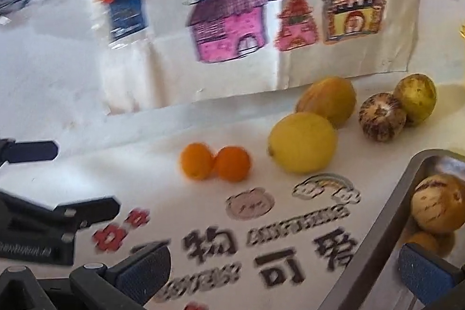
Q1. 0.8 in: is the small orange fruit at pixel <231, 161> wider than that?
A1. Yes.

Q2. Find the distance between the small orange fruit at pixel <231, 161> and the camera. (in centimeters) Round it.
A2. I'd say 31 cm.

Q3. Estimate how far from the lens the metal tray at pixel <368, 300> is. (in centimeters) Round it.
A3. Approximately 23 cm.

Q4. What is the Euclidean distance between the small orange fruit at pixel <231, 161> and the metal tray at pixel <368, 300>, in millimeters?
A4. I get 166 mm.

